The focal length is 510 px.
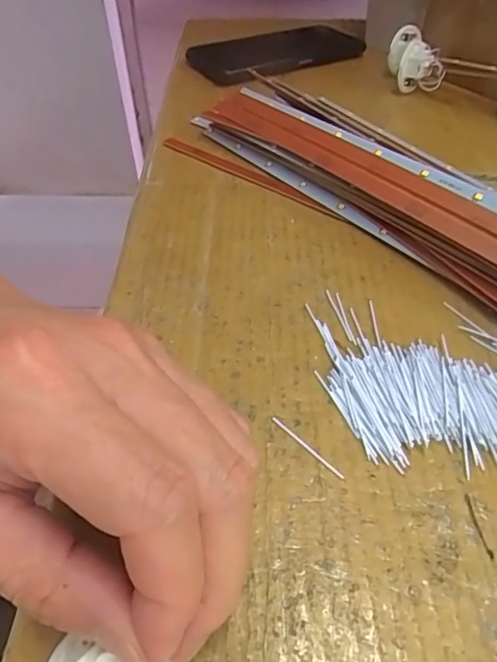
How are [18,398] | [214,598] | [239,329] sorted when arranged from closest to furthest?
1. [18,398]
2. [214,598]
3. [239,329]

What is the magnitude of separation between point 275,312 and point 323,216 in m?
0.088

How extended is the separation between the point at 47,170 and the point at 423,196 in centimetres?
165.1

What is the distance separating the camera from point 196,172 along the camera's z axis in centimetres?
34.2

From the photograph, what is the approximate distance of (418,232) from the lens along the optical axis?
0.261 m

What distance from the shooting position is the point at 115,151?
5.205 ft

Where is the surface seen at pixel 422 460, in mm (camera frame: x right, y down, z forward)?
(65, 49, 190)

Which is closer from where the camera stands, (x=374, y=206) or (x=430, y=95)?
(x=374, y=206)

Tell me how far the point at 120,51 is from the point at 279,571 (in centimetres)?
150.0

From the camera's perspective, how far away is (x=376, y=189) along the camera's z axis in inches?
10.79

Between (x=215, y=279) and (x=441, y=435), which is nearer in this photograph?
(x=441, y=435)

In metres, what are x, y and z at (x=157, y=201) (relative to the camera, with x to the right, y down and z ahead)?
(-0.056, -0.080, 0.315)

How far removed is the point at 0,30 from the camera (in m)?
1.475

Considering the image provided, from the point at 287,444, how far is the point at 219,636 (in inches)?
2.72

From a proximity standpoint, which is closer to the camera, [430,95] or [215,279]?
[215,279]

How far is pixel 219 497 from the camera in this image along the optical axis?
126mm

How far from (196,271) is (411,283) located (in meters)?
0.112

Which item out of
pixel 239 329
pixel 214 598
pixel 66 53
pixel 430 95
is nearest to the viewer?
pixel 214 598

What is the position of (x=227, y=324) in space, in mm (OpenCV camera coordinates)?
(-10, -3, 241)

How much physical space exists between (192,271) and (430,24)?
0.346 meters

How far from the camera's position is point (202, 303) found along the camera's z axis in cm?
25.2

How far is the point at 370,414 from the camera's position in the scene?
0.203m

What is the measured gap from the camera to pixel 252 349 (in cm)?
23.0
